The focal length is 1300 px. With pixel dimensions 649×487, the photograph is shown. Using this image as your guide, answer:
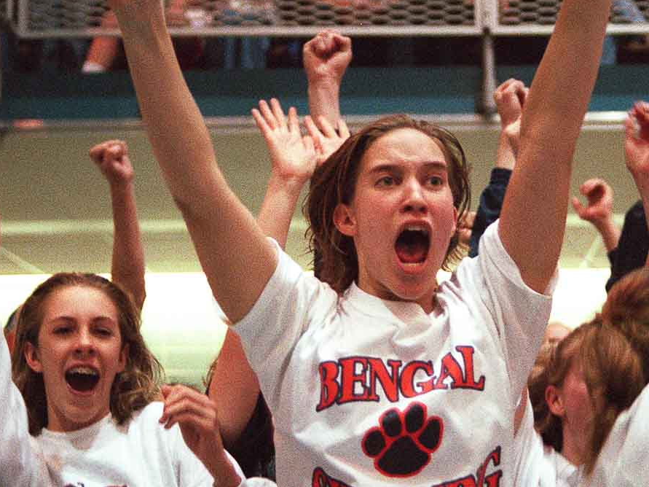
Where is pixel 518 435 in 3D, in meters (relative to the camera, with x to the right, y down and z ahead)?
(0.29, 0.29, 1.92)

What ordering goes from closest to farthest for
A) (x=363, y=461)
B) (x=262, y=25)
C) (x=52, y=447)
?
(x=363, y=461)
(x=52, y=447)
(x=262, y=25)

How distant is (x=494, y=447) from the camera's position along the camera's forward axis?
1673mm

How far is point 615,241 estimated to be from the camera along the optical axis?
9.49 feet

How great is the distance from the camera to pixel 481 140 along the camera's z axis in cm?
542

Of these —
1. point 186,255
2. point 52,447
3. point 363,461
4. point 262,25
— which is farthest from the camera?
point 186,255

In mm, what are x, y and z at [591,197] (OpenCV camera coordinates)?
(537, -92, 2602)

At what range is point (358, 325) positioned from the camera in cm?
174

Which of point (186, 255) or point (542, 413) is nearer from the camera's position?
point (542, 413)

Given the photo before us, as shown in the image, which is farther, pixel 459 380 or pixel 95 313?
pixel 95 313

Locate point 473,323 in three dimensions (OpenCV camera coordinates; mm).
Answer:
(202, 108, 1749)

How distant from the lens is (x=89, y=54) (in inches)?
219

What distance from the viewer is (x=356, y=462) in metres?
1.63

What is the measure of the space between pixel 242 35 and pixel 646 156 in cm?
313

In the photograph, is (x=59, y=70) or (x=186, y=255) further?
(x=186, y=255)

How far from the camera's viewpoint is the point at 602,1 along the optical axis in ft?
5.42

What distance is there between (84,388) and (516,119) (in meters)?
1.00

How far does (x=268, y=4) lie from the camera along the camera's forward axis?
17.3 ft

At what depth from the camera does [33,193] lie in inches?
239

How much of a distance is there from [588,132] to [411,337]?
3.65 m

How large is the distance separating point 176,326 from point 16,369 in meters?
6.00

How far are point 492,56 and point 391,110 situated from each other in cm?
47

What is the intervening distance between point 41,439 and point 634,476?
104 centimetres
